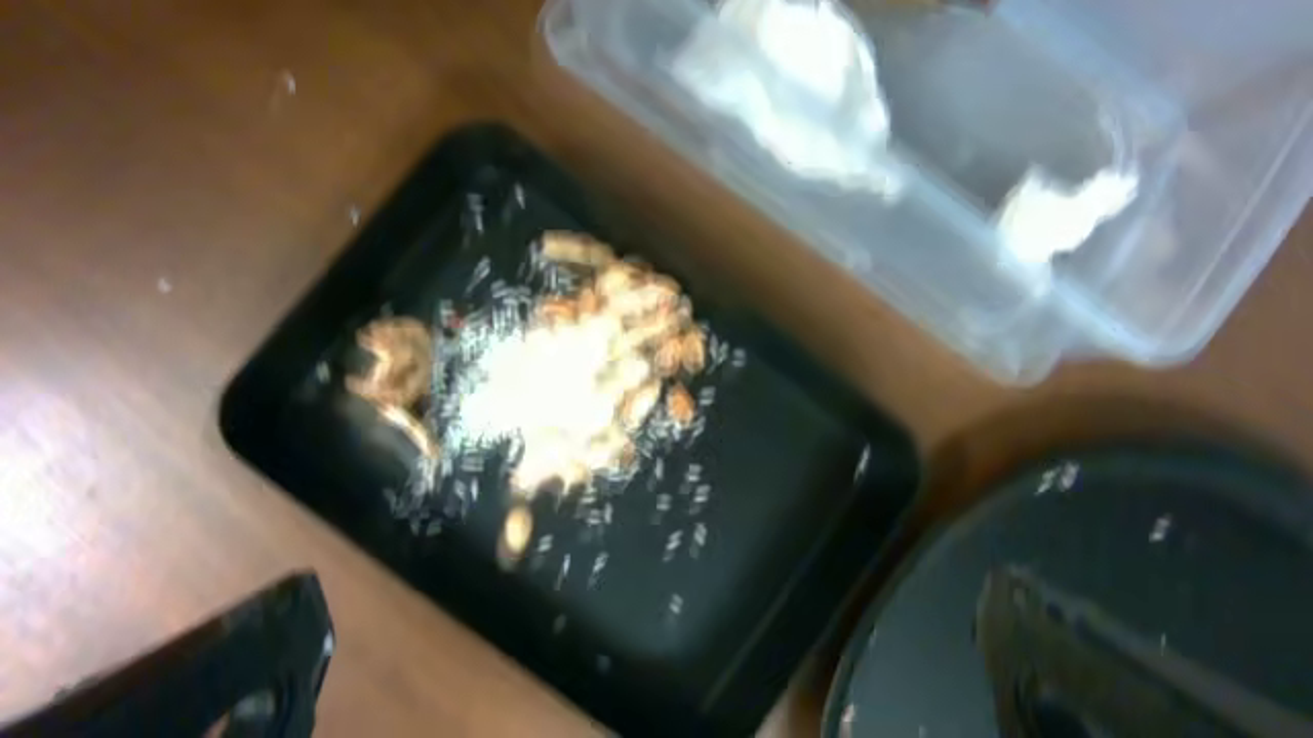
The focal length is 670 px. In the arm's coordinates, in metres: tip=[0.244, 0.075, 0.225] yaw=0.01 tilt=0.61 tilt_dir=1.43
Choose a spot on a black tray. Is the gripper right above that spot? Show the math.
Black tray: pixel (667, 642)
Going straight down, the gripper lands at: (603, 509)
Offset right in the picture ≈ 0.033 m
Offset up in the picture ≈ -0.064 m
Picture right, in the arm's axes = (cos(yaw), sin(yaw)) = (cos(0.01), sin(0.01)) = (1.000, 0.010)
Picture up, in the arm's axes = (-sin(yaw), cos(yaw)) = (-0.010, 1.000)
Move = offset right * picture right + offset up * picture up = 0.033 * (1.000, 0.010) + (-0.064) * (-0.010, 1.000) = (0.034, -0.064) m
Target = tip + move = (0.244, 0.075) + (0.034, -0.064) = (0.278, 0.011) m
Length of the move = sqrt(0.034^2 + (-0.064)^2) = 0.072 m
Lined up (within 0.02 m)? 0.072 >= 0.02, so no
